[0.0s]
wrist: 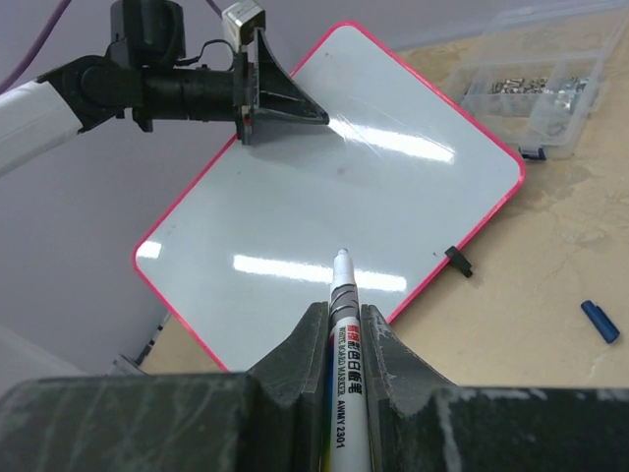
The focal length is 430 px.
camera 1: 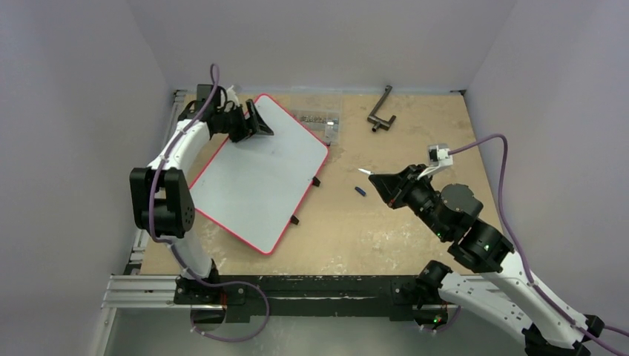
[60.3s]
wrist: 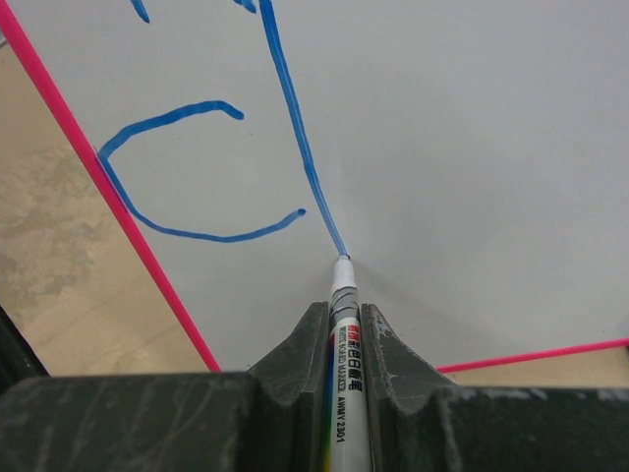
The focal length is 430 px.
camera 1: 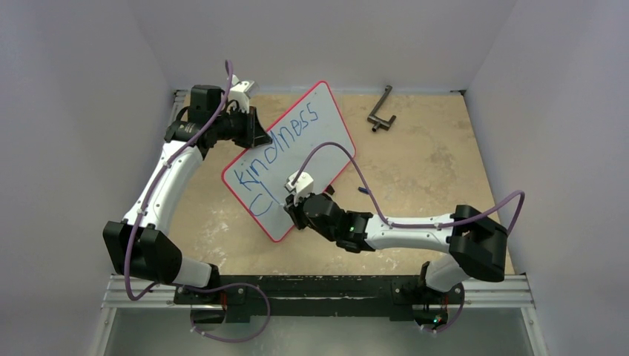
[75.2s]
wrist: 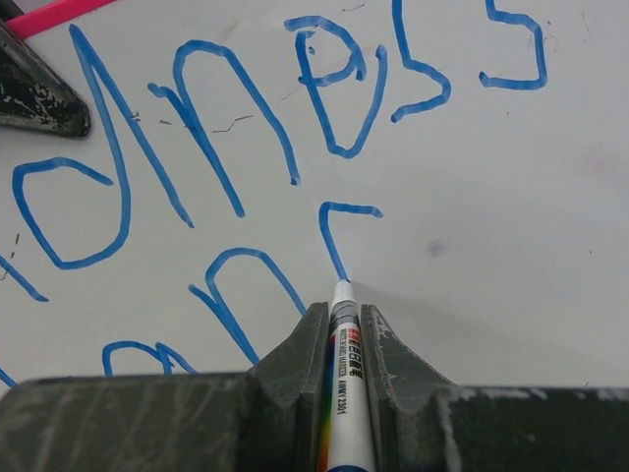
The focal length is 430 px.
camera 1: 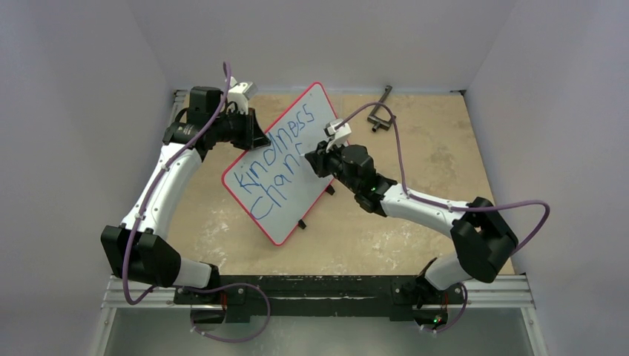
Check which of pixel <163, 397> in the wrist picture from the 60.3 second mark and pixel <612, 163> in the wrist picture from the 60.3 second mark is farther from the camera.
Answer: That's pixel <612, 163> in the wrist picture from the 60.3 second mark.
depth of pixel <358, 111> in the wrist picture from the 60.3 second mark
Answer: It's about 14.0 centimetres away.
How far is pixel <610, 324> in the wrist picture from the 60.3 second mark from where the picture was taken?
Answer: 20.8 centimetres or so.
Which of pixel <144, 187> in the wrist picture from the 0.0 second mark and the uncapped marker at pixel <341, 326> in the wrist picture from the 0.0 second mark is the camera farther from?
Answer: Looks like pixel <144, 187> in the wrist picture from the 0.0 second mark.
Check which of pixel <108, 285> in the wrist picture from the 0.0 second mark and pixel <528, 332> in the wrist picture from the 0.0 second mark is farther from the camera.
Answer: Pixel <108, 285> in the wrist picture from the 0.0 second mark is further.
